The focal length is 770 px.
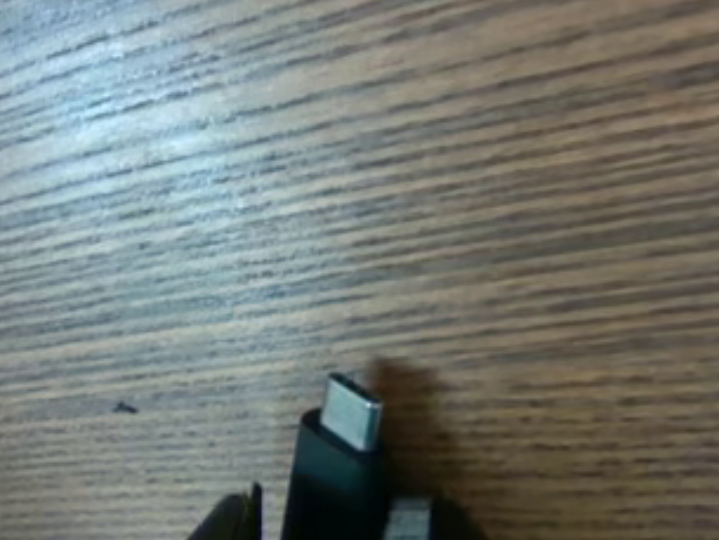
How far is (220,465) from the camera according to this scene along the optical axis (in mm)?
109

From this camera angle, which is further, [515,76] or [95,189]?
[95,189]

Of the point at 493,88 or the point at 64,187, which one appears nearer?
the point at 493,88

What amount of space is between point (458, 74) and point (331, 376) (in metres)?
0.04

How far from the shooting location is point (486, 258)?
0.09 metres

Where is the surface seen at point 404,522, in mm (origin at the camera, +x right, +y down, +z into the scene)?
(6, 33, 101)

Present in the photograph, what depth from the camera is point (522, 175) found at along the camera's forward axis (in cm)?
8.7

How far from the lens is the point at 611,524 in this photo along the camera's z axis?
0.09 meters

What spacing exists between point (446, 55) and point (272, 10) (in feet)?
0.07

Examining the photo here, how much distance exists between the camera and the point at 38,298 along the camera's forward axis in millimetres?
113

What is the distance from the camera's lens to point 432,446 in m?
0.10

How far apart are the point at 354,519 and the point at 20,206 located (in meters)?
0.07

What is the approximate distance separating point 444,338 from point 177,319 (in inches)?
1.47

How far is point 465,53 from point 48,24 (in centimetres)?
5.8

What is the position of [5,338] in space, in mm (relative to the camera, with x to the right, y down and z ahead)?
(-54, 10, 116)

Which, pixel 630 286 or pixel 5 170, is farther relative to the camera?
pixel 5 170

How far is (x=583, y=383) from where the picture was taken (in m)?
0.09

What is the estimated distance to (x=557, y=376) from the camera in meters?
0.09

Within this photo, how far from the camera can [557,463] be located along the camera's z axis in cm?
9.3

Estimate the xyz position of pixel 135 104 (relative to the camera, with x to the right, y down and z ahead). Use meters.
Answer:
(-0.030, -0.022, 0.101)

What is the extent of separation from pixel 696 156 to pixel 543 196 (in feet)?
0.05
